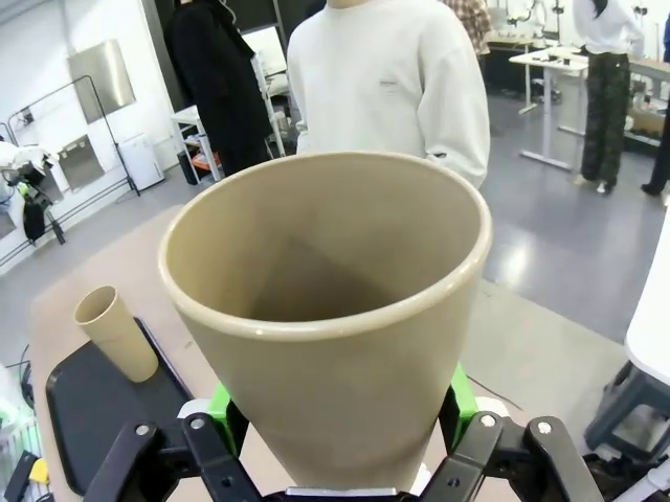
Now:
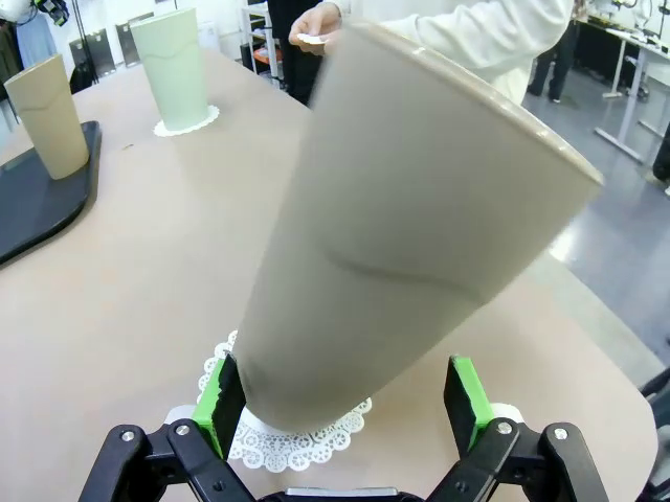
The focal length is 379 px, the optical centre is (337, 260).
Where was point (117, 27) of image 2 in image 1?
[58, 156]
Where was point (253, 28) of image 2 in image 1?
[185, 136]
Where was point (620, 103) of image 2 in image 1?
[536, 114]
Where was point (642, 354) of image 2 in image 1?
[610, 348]
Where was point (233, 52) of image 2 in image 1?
[171, 158]
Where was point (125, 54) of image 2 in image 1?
[69, 180]
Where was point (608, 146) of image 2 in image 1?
[536, 165]
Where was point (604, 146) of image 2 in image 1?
[532, 166]
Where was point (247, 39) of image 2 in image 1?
[182, 147]
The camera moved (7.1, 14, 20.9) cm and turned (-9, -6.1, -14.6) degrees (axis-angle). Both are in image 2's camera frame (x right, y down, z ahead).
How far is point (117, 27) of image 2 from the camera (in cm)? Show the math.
In image 1: (58, 156)
Lens distortion: too large to triangulate
Depth: about 289.0 cm
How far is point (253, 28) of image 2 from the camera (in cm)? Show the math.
In image 1: (185, 136)
Lens distortion: too large to triangulate
Depth: about 297.8 cm
